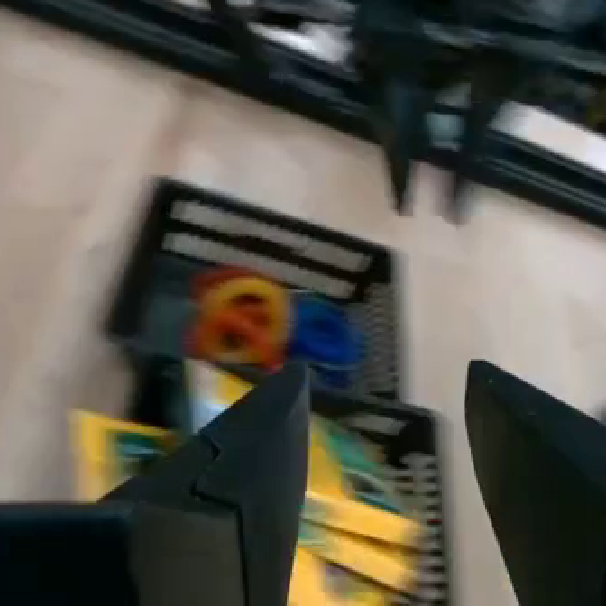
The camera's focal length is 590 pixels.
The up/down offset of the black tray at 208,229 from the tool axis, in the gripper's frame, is 1.5 inches down.
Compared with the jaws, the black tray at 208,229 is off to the left.
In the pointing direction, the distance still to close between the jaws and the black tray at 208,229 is 9.7 inches.
